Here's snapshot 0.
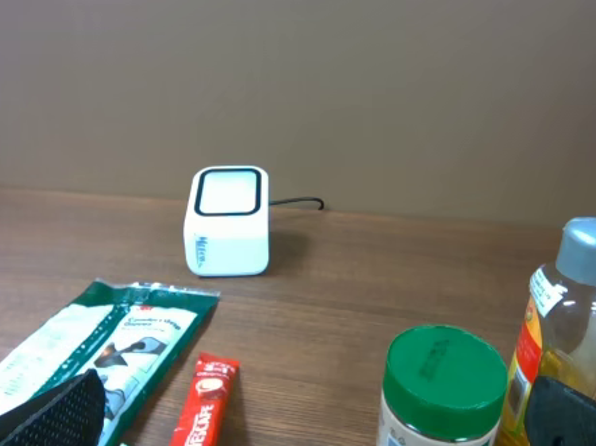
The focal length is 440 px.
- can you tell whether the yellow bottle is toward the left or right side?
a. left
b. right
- b.
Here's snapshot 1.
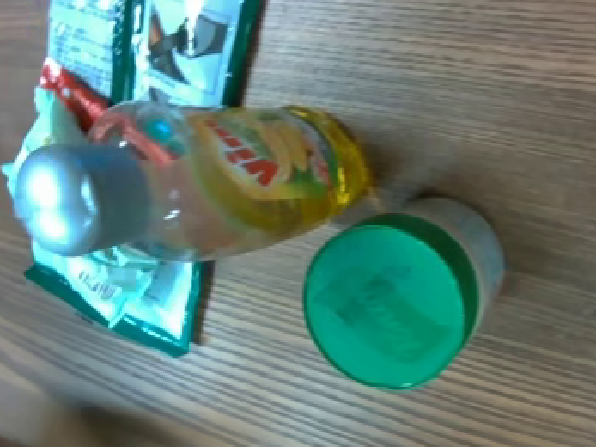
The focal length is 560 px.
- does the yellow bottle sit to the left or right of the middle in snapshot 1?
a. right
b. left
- b.
